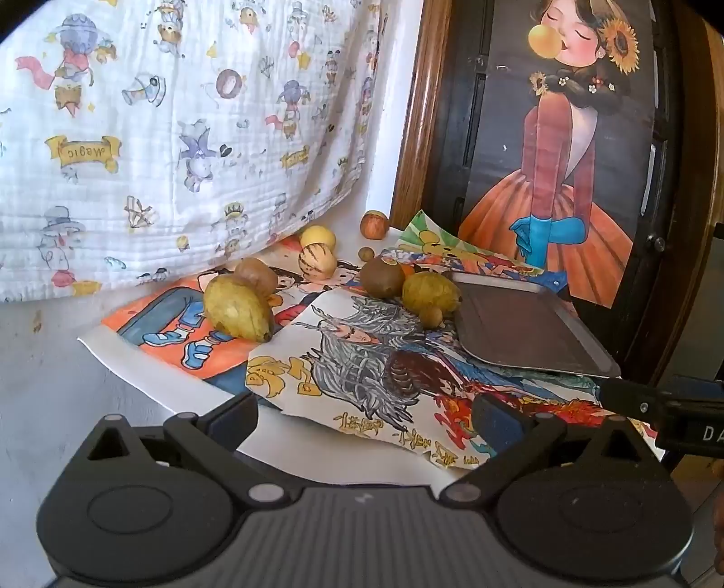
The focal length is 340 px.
### To set a sponge in the same half of the image as the part of the hanging printed cloth at <158, 136>, should the robot put it in the left or right half?
left

### To tow the hanging printed cloth at <158, 136> closer to the centre of the photo, which side of it should the rope be tied to, left or right?
right

